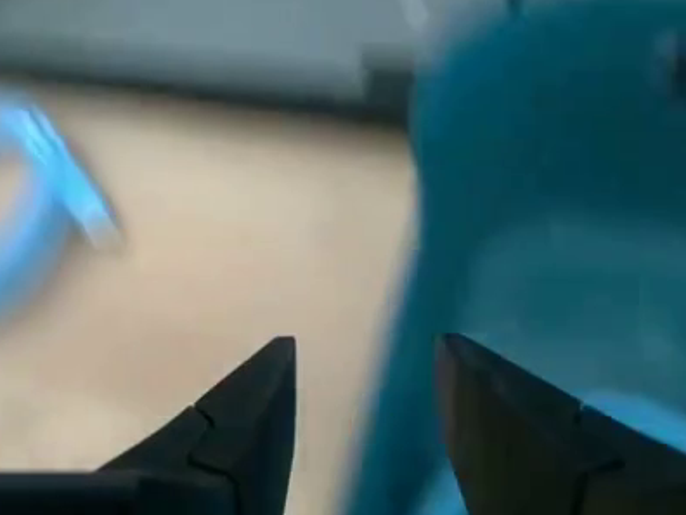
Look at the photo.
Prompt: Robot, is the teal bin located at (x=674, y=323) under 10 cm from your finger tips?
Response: no

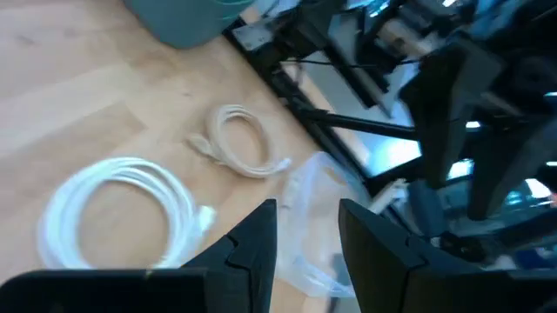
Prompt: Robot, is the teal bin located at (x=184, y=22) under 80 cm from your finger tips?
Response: yes

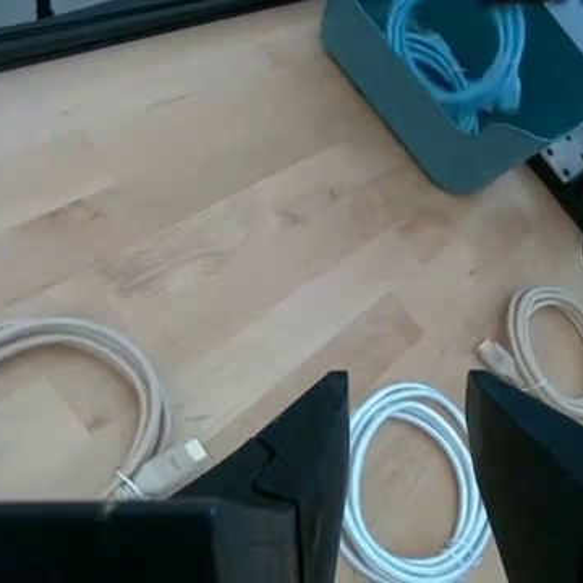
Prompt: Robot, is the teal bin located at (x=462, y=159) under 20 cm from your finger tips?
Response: no

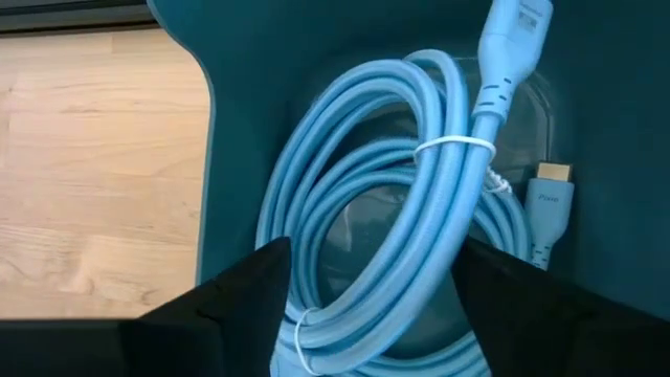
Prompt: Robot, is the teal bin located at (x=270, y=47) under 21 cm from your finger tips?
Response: yes

